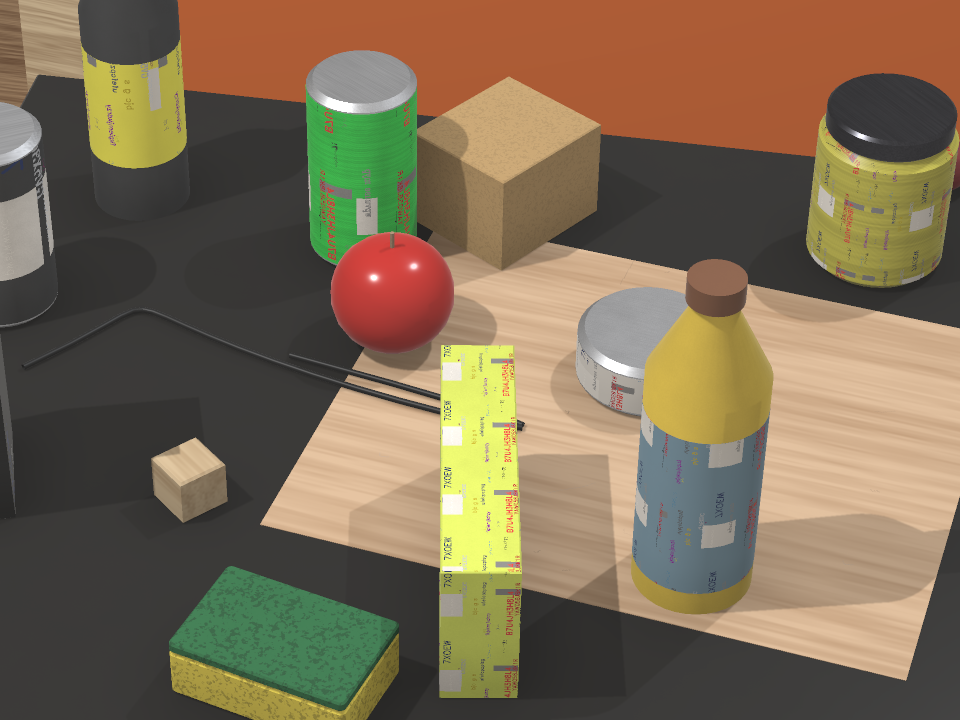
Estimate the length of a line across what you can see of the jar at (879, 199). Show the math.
True size ≈ 12.9 cm
Edges: (867, 286), (897, 74)
Size in the image = √((897 − 867)² + (286 − 74)²) = 214 px
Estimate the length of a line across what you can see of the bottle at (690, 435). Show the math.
True size ≈ 6.4 cm
Edges: (640, 431), (766, 441)
Size in the image = √((766 − 640)² + (441 − 431)²) = 126 px
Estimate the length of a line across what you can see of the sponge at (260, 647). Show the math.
True size ≈ 10.7 cm
Edges: (184, 622), (385, 690)
Size in the image = √((385 − 184)² + (690 − 622)²) = 212 px
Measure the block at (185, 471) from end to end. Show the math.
True size ≈ 3.9 cm
Edges: (174, 447), (204, 511)
Size in the image = √((204 − 174)² + (511 − 447)²) = 71 px
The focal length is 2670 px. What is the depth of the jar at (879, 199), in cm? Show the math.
Distance from the camera = focal length × true size ÷ size in the image = 2670 × 12.9 ÷ 214 = 160.9 cm
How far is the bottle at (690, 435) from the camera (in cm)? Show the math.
Distance from the camera = focal length × true size ÷ size in the image = 2670 × 6.4 ÷ 126 = 135.6 cm
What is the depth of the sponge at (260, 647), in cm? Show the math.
Distance from the camera = focal length × true size ÷ size in the image = 2670 × 10.7 ÷ 212 = 134.8 cm
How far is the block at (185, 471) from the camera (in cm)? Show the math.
Distance from the camera = focal length × true size ÷ size in the image = 2670 × 3.9 ÷ 71 = 146.7 cm
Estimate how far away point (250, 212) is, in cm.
168.2
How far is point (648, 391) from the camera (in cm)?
134.0
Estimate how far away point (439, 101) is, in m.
1.927
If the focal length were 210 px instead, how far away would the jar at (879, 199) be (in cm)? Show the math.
Distance from the camera = focal length × true size ÷ size in the image = 210 × 12.9 ÷ 214 = 12.7 cm
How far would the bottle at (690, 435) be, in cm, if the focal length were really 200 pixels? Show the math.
Distance from the camera = focal length × true size ÷ size in the image = 200 × 6.4 ÷ 126 = 10.2 cm
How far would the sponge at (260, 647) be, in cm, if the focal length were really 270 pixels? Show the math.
Distance from the camera = focal length × true size ÷ size in the image = 270 × 10.7 ÷ 212 = 13.6 cm
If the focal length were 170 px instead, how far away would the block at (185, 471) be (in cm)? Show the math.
Distance from the camera = focal length × true size ÷ size in the image = 170 × 3.9 ÷ 71 = 9.3 cm
